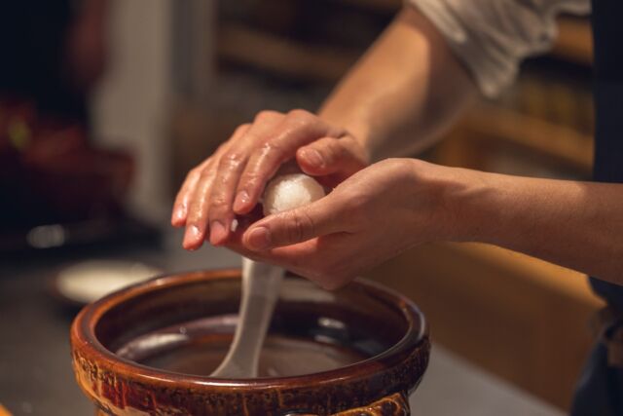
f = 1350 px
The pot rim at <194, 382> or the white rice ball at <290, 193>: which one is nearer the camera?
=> the pot rim
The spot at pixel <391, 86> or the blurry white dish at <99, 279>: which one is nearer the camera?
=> the spot at pixel <391, 86>
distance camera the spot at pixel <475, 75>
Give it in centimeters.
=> 140.4 cm
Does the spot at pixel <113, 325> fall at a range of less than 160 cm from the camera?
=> yes
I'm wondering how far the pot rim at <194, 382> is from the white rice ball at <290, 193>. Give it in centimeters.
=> 19.7 cm
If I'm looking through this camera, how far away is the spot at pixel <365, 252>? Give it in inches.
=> 38.9 in
